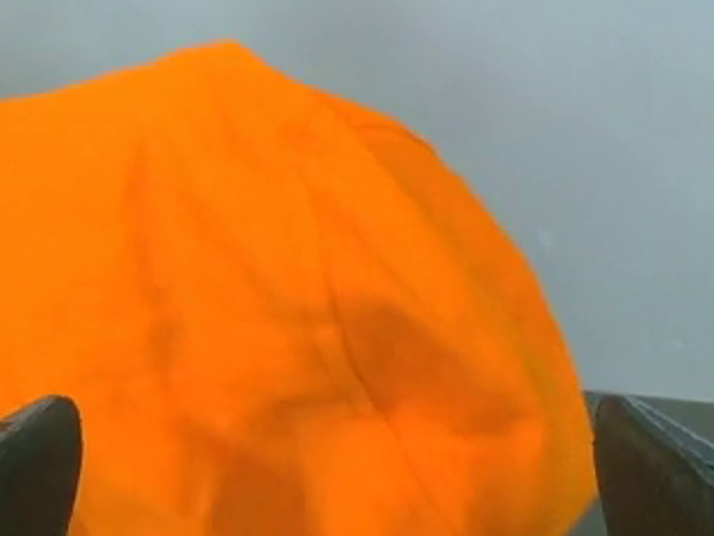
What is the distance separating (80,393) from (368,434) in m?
0.064

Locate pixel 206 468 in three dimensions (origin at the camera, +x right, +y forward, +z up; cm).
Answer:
(-3.3, 19.7, -4.5)

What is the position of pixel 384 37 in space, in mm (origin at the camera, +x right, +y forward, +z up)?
(16, 517, 132)

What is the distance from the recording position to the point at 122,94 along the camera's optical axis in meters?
0.208

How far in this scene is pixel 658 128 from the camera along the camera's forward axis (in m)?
0.530

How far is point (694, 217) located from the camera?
575mm

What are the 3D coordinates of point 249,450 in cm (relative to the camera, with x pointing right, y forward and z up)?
(-2.4, 19.8, -4.1)

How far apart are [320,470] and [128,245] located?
0.216 ft

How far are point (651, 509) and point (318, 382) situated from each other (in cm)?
8.9

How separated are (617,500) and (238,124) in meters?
0.112

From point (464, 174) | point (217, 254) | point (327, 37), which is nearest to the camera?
point (217, 254)

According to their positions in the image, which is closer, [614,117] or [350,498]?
[350,498]

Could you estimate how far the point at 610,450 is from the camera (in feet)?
0.464

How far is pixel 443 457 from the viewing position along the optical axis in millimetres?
195

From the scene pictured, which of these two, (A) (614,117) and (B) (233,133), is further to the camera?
(A) (614,117)

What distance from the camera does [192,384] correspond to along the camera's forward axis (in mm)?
197

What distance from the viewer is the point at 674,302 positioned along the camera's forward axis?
2.083 feet

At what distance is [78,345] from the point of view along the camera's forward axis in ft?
0.644

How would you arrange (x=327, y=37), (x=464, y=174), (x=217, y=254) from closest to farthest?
(x=217, y=254), (x=327, y=37), (x=464, y=174)

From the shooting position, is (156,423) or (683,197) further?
(683,197)

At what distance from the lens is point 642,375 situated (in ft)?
2.305

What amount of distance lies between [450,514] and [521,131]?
1.275 ft
